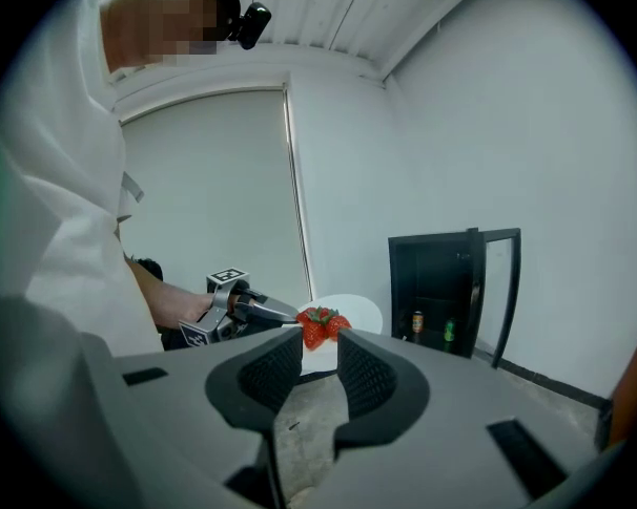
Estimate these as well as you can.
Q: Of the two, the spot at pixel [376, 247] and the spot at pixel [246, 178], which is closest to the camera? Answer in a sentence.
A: The spot at pixel [376, 247] and the spot at pixel [246, 178] differ in depth, and the closer of them is the spot at pixel [246, 178].
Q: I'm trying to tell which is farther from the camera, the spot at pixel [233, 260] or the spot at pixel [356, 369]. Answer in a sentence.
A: Between the spot at pixel [233, 260] and the spot at pixel [356, 369], the object deeper in the scene is the spot at pixel [233, 260].
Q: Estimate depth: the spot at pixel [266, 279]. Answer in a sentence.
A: The distance between the lens and the spot at pixel [266, 279] is 102.2 cm.
